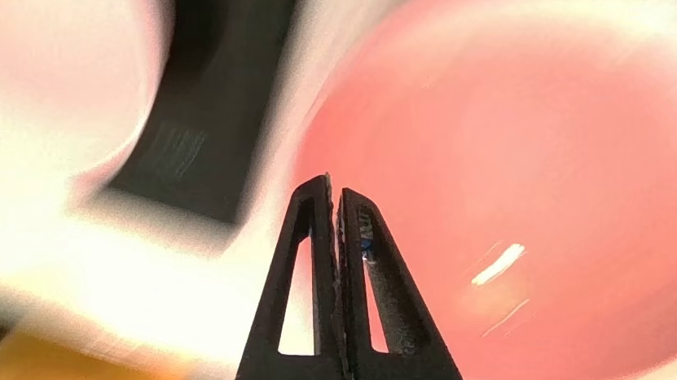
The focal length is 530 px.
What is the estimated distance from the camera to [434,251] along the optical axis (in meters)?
0.24

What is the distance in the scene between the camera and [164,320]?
30.9 centimetres

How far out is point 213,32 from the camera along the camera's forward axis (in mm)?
226

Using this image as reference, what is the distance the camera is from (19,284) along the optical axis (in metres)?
0.30

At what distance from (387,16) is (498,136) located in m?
0.07

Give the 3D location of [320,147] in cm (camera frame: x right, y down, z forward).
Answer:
(-0.8, -1.8, 23.3)

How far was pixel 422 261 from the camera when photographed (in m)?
0.24

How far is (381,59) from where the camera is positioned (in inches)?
8.59

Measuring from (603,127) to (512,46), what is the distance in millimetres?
49

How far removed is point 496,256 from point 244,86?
0.13m

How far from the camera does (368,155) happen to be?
227 mm

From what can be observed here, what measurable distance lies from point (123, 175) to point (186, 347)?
117 mm

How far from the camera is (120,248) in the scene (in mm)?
289

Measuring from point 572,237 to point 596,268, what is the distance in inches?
0.64

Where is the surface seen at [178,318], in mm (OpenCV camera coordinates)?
(-96, 77, 308)

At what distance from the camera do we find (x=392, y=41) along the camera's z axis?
0.22 metres

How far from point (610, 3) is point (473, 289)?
4.80 inches

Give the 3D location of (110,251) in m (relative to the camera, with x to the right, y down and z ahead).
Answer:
(-0.129, 0.034, 0.290)
